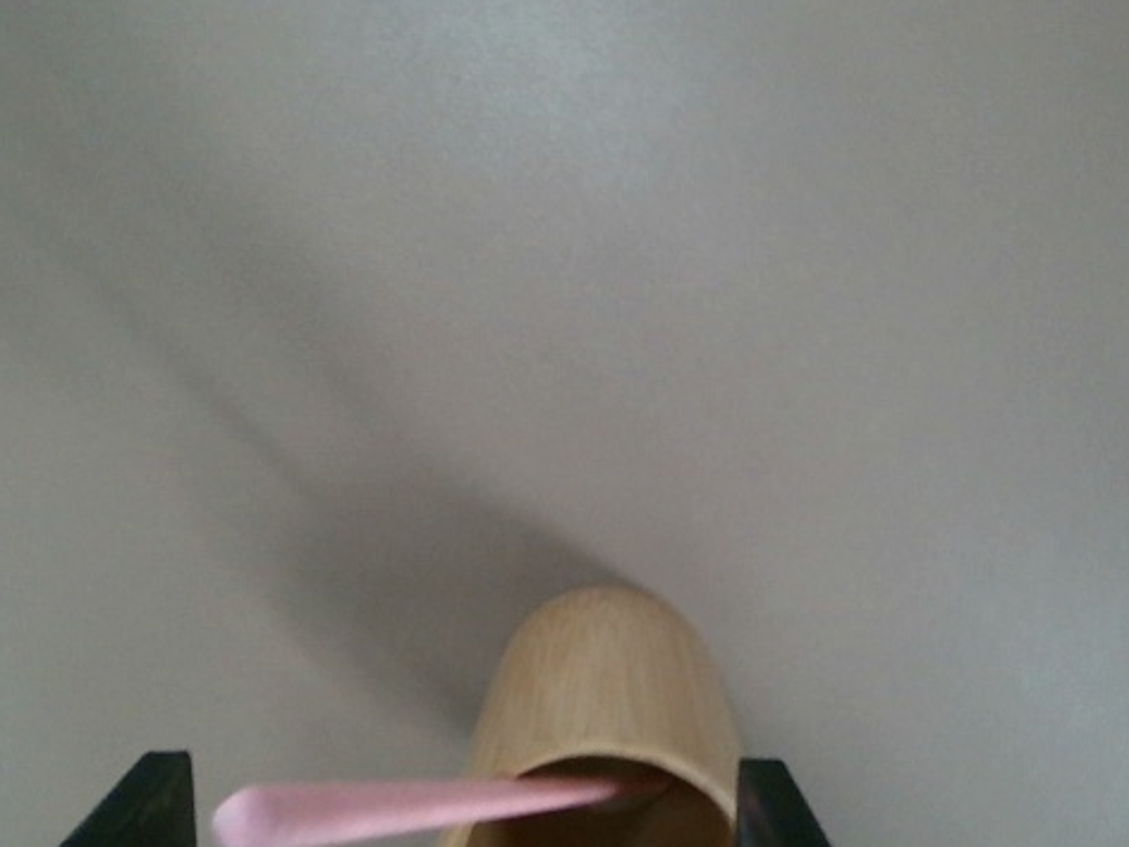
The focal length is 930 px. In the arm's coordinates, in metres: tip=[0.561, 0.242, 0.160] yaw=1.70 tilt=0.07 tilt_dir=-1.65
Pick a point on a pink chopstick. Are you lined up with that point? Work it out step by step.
Pink chopstick: at (266, 819)
Spot straight below the gripper: (531, 570)
Gap right in the image: about -0.021 m
Gap up in the image: about 0.015 m (measured parallel to the ground, though from here the point appears below the landing spot)
Image right, in the arm's axes = (cos(yaw), sin(yaw)) = (cos(1.70), sin(1.70)) = (-0.129, 0.992)
Image up, in the arm's axes = (-sin(yaw), cos(yaw)) = (-0.992, -0.129)
Move = gap right * image right + gap up * image up = -0.021 * (-0.129, 0.992) + 0.015 * (-0.992, -0.129) = (-0.012, -0.023) m
New position = tip + move = (0.561, 0.242) + (-0.012, -0.023) = (0.549, 0.219) m
Distance to move = sqrt((-0.012)^2 + (-0.023)^2) = 0.026 m
Lined up (within 0.02 m)? 0.026 >= 0.02, so no
